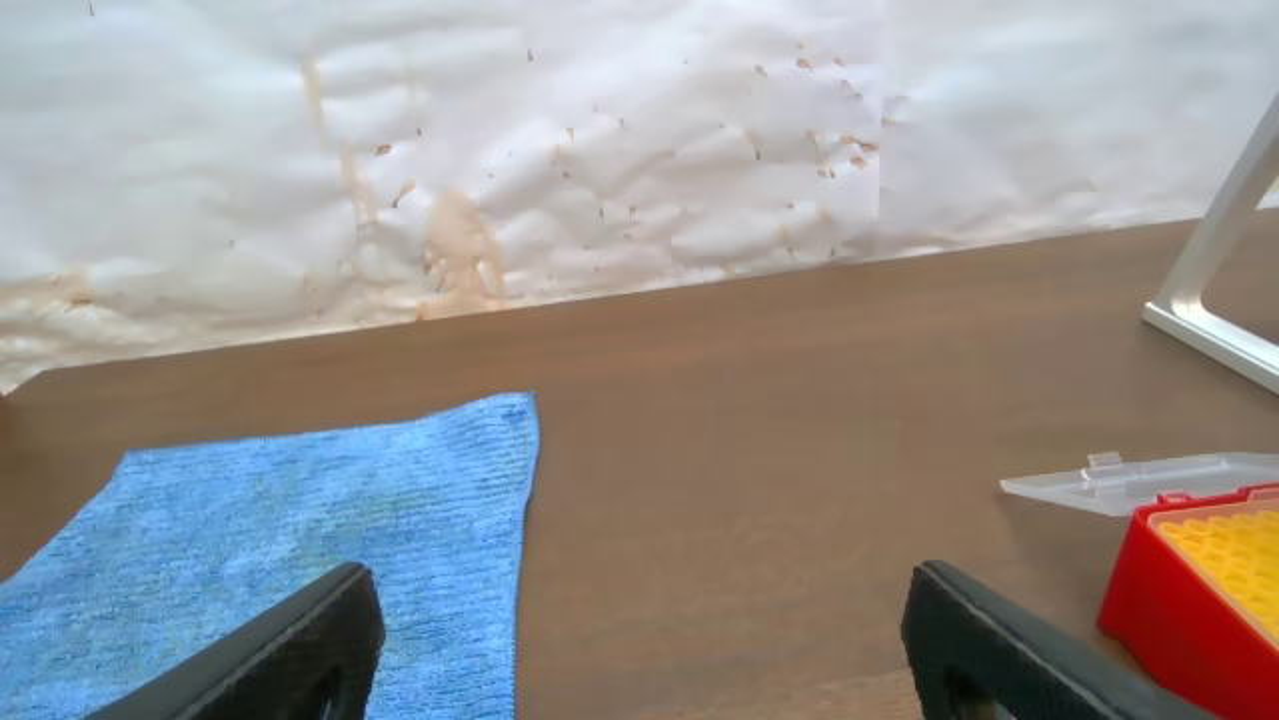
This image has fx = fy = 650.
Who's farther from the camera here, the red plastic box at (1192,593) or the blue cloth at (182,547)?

I think the blue cloth.

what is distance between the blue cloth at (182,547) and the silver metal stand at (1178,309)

I get 25.5 in.

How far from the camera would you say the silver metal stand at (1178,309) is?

Somewhere near 17.3 in.

